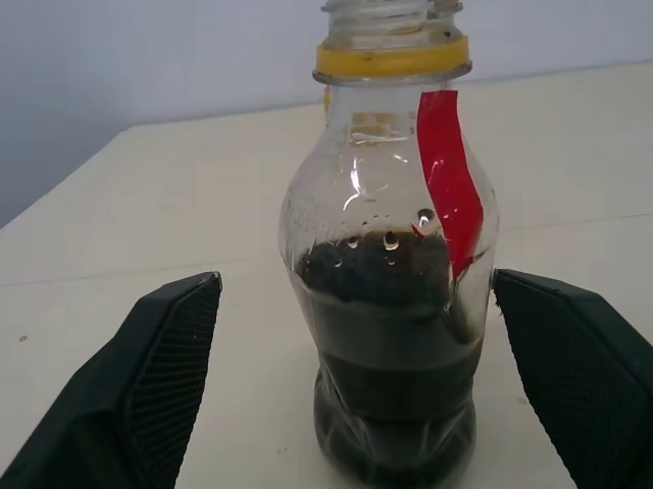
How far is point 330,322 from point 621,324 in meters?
0.060

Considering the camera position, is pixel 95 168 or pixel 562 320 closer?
pixel 562 320

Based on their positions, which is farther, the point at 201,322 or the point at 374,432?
the point at 374,432

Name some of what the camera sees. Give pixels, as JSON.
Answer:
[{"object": "dark drink", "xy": [393, 358]}]

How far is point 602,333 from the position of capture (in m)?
0.065

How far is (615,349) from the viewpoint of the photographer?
6.2 cm

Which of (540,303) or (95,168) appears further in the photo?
(95,168)

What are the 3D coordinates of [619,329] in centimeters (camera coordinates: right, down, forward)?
(4.9, 1.4, 6.6)

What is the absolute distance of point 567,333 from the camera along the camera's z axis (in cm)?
7.2

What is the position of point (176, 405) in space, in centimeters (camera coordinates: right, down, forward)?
(-2.7, 2.9, 7.2)

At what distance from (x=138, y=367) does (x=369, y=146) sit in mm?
65

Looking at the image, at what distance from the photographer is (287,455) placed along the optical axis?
0.520ft

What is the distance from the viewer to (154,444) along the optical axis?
0.209ft

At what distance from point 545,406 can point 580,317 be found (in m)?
0.022

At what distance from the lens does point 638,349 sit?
6.2 cm

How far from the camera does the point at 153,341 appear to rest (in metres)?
0.065

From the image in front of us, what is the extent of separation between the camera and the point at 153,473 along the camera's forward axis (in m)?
0.064
